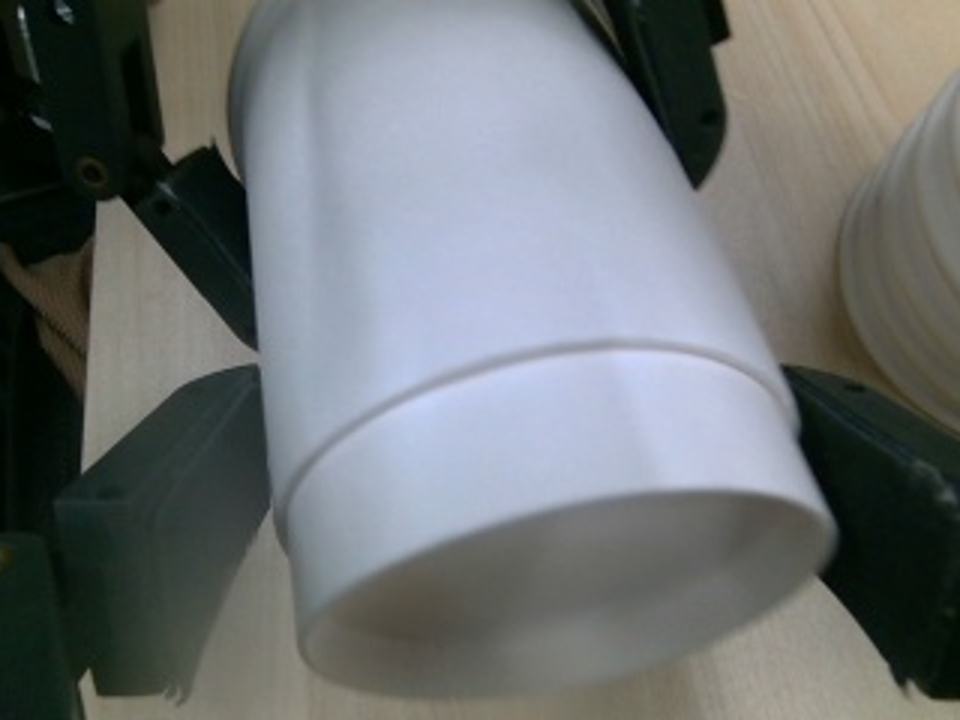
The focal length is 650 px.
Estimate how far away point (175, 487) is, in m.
0.067
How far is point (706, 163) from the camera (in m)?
0.106
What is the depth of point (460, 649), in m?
0.075
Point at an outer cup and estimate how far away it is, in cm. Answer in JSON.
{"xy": [526, 526], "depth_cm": 5.2}
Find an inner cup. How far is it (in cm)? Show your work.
Pixel: (421, 196)
Opposite edges: (263, 361), (749, 308)
Size in pixels = √((749 − 263)² + (361 − 308)²) = 489 px
Physical size ≈ 5.5 cm
Depth = focal length × physical size ÷ size in pixels = 650 × 5.5 ÷ 489 = 7.3 cm
